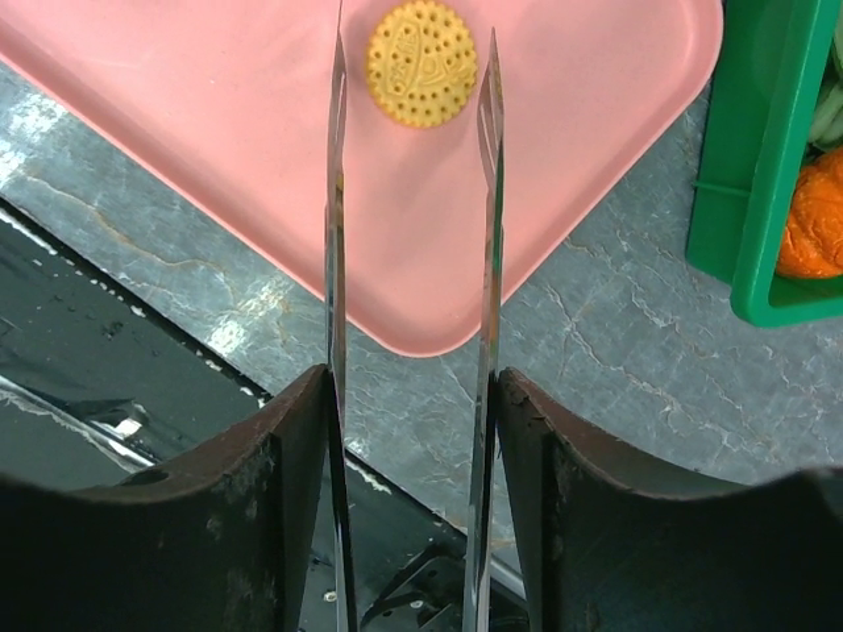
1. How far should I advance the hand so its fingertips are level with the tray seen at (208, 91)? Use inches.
Around 4.7 in to go.
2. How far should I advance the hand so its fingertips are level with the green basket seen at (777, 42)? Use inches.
Around 5.6 in to go.
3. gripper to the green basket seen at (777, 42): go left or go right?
Should be right.
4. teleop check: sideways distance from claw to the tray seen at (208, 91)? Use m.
From here, 0.080 m left.
